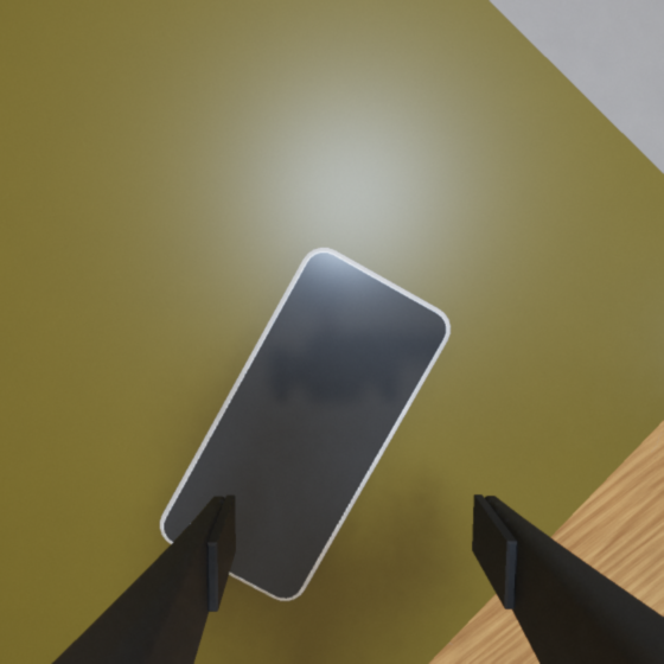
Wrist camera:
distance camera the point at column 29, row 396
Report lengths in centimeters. Its depth is about 24.9 cm.
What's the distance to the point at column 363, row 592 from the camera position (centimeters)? 25.8 cm, roughly.
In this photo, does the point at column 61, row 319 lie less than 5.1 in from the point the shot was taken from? no
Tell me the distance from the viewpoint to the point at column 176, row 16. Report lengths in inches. Roughly 9.4 in from the viewpoint.
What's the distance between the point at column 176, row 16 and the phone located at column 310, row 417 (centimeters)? Looks like 18.0 cm.
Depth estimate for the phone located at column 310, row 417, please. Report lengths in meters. I'd estimate 0.244 m.
